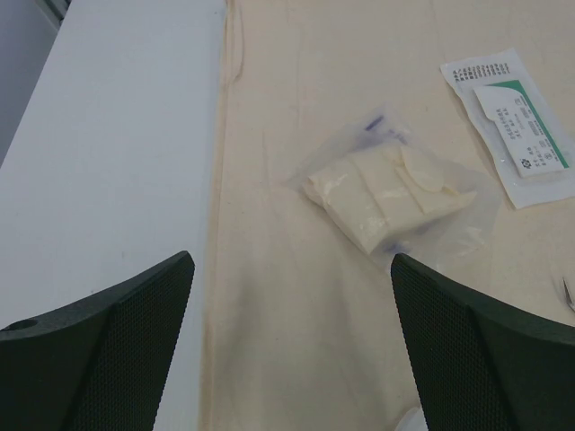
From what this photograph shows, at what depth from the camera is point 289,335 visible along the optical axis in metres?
0.198

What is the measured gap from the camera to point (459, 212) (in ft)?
0.714

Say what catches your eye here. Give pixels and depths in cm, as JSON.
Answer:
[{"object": "white packet", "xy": [512, 126], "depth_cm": 24.0}, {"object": "gauze bag", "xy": [386, 200], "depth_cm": 20.5}]

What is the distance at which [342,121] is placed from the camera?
0.266 metres

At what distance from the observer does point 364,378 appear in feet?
0.597

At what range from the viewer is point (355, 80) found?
0.938 ft

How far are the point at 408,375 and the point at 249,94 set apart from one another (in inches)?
9.42

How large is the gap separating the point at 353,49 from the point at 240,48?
0.105 meters

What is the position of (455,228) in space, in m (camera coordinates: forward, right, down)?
(0.213, 0.099, 0.006)

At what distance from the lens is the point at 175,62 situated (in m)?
0.337

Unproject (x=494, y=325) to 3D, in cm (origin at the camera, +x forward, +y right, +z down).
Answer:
(7.8, 4.5, 2.4)

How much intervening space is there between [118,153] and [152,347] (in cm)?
22.5

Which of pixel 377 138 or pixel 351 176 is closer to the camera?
pixel 351 176

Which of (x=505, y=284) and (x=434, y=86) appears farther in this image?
(x=434, y=86)

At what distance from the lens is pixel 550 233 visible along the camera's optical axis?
8.02 inches

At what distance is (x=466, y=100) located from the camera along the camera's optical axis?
0.840 ft

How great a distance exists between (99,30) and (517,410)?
19.05 inches

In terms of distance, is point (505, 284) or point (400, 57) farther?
point (400, 57)
